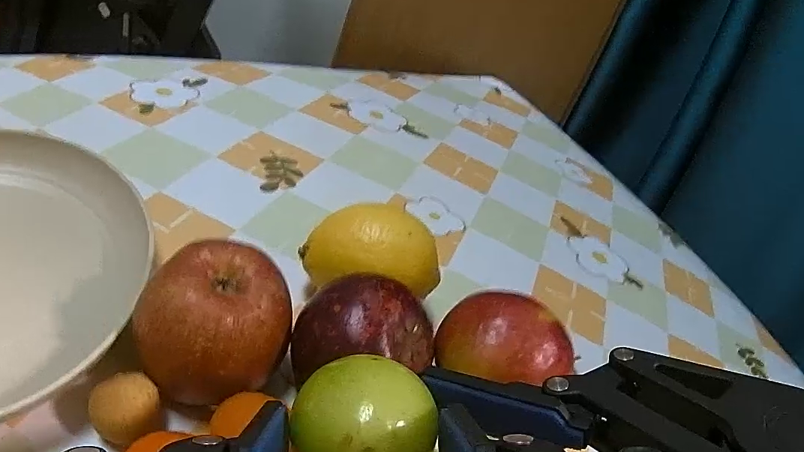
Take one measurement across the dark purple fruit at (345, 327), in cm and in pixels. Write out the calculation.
Real span ≈ 5.4 cm
Edge pixels: (293, 333), (429, 318)
Span in the image = √((429 − 293)² + (333 − 318)²) = 137 px
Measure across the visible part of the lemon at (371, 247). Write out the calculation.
Real span ≈ 6.2 cm
Edge pixels: (305, 241), (438, 254)
Span in the image = √((438 − 305)² + (254 − 241)²) = 134 px
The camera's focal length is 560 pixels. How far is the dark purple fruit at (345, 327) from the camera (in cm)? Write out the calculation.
Depth = focal length × real span / span in the image = 560 × 5.4 / 137 = 22.1 cm
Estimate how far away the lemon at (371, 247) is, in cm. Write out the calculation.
Depth = focal length × real span / span in the image = 560 × 6.2 / 134 = 25.9 cm
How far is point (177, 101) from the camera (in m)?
0.39
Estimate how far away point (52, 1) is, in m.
0.90
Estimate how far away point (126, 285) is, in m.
0.23
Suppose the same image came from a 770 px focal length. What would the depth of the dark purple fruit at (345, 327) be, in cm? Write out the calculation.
Depth = focal length × real span / span in the image = 770 × 5.4 / 137 = 30.4 cm
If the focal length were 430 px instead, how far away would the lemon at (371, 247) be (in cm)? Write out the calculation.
Depth = focal length × real span / span in the image = 430 × 6.2 / 134 = 19.9 cm
